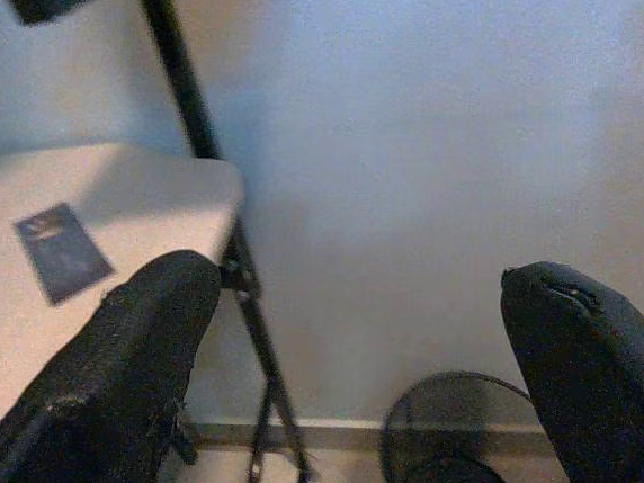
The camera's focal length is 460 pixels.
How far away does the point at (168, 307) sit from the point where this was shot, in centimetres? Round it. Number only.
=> 8
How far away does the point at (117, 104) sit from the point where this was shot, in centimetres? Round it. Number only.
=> 44
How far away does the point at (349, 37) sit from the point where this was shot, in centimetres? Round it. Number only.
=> 40
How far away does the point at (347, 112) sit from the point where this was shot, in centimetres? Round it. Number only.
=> 44
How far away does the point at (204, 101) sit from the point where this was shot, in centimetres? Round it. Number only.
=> 43
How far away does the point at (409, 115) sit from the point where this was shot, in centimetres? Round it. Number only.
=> 44
